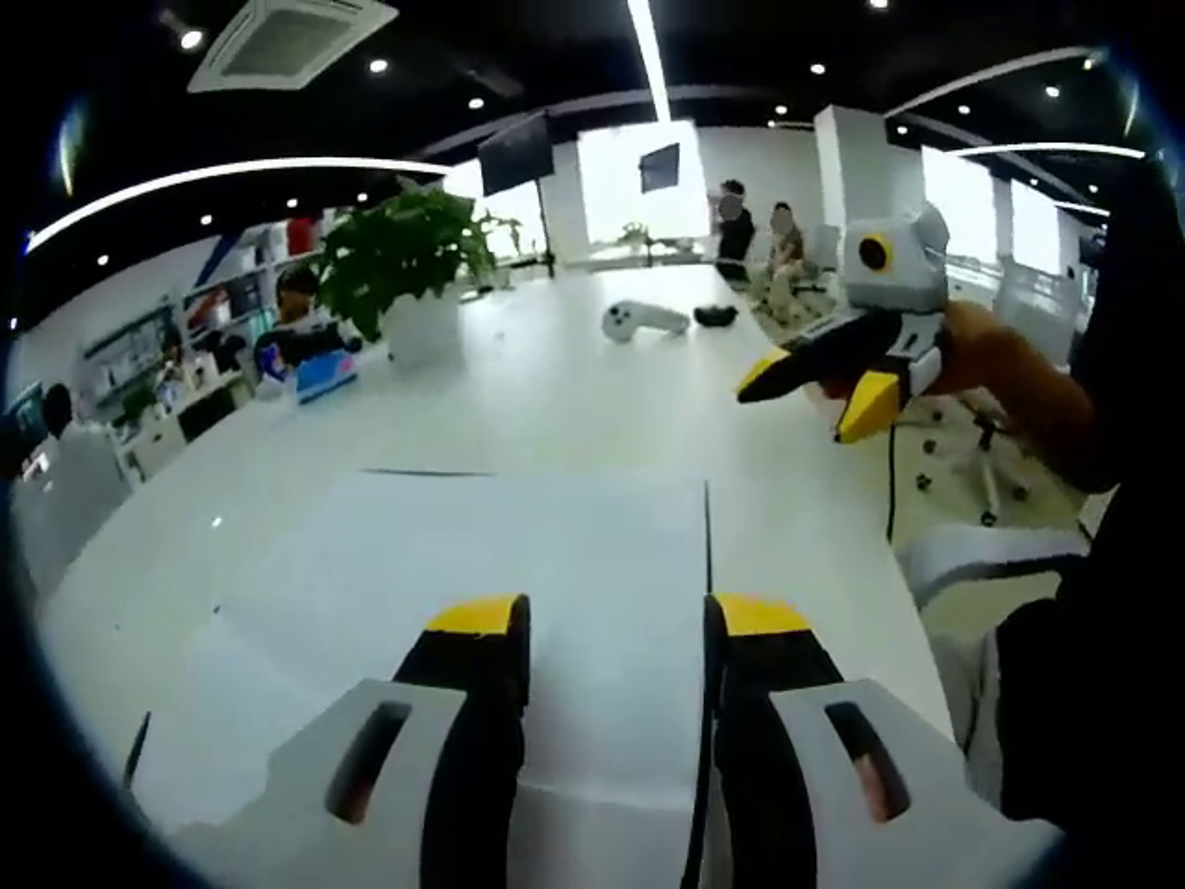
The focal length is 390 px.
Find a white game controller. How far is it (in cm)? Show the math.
Pixel: (626, 315)
Opposite edges: (602, 321), (689, 321)
Size in pixels = 689 - 602 = 87 px
Actual size ≈ 13.1 cm
Depth = focal length * actual size / size in pixels = 390 * 13.1 / 87 = 58.7 cm
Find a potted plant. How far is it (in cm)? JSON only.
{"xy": [404, 249], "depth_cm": 48.1}
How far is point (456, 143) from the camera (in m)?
3.87
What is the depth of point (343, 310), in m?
0.48
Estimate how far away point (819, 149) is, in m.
3.69
